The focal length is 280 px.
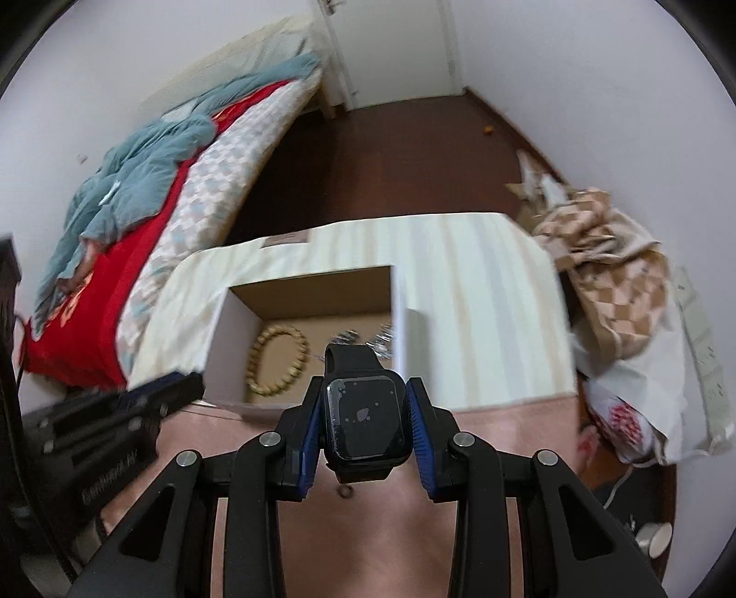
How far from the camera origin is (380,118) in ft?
5.309

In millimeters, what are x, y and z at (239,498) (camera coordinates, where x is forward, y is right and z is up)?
(50, -29, -43)

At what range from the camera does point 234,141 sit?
0.703 meters

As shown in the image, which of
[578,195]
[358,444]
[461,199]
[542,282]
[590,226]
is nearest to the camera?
[358,444]

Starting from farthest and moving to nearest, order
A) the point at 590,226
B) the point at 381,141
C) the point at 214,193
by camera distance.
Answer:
the point at 381,141 → the point at 214,193 → the point at 590,226

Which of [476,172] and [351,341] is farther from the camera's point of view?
[476,172]

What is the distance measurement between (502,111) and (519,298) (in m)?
1.647

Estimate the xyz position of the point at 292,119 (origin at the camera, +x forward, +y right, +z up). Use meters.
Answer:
(1.009, -0.321, 0.847)

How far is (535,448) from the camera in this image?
0.193 m

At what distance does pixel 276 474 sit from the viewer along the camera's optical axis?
65 millimetres

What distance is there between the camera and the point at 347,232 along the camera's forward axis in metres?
0.372

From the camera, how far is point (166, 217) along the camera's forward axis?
51.7 centimetres

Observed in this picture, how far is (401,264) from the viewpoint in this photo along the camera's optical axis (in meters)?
0.325

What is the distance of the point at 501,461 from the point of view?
0.219 feet

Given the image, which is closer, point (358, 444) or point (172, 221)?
point (358, 444)

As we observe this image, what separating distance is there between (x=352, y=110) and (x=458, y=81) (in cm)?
88.4

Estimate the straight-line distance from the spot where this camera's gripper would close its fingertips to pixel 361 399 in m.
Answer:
0.030

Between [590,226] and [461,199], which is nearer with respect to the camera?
[590,226]

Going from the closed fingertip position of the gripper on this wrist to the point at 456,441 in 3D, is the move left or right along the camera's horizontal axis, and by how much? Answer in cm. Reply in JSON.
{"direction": "right", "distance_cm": 2.4}

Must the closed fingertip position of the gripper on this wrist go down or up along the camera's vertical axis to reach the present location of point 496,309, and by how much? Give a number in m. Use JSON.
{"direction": "up", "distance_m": 0.040}

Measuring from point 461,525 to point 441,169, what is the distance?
136.5 cm

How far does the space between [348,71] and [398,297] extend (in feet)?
7.273

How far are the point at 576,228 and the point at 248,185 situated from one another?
80.5cm

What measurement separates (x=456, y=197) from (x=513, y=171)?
0.363m

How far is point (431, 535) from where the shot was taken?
0.178m

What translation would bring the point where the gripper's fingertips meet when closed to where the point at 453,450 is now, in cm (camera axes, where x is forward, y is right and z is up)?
(-5.9, 2.3, -0.2)

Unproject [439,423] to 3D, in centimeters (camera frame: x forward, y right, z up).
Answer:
(8.3, 2.4, -3.5)
